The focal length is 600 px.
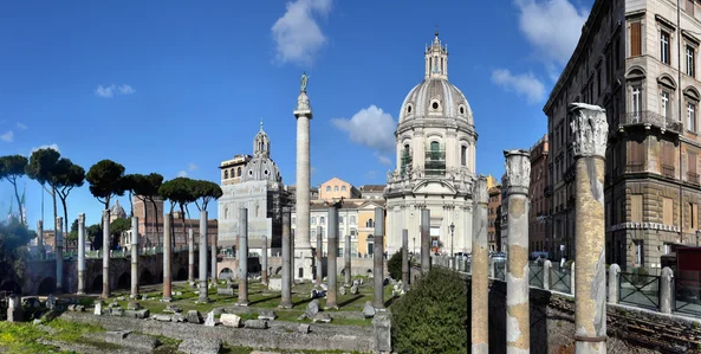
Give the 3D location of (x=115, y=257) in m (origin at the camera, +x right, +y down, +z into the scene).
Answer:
(-17.31, 5.91, 43.82)

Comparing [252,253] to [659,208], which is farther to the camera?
[252,253]

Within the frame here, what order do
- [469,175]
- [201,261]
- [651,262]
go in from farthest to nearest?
1. [469,175]
2. [201,261]
3. [651,262]

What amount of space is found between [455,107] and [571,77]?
1152 inches

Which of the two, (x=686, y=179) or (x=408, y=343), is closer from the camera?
(x=408, y=343)

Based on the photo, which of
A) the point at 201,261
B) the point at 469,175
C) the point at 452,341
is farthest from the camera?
the point at 469,175

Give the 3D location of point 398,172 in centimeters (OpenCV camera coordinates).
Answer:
(543, -53, 6676)

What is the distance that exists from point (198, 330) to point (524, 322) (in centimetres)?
1473

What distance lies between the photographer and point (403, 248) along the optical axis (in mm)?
35530

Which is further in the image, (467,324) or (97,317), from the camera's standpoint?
(97,317)

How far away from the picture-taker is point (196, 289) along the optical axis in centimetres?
3826

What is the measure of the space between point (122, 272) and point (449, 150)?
3571 cm

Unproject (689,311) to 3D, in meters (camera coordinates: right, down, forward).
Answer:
(5.25, 2.09, 9.23)

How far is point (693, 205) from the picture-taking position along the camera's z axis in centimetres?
2422

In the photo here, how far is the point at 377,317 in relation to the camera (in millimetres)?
19496

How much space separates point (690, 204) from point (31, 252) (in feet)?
125

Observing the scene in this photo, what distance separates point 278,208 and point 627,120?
198 ft

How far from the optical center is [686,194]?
2378 centimetres

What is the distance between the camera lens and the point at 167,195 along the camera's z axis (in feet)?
198

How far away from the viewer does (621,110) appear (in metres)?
23.4

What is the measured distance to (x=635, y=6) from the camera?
2275 centimetres

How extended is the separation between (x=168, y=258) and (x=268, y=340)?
1294 cm

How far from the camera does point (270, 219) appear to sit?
73.8m
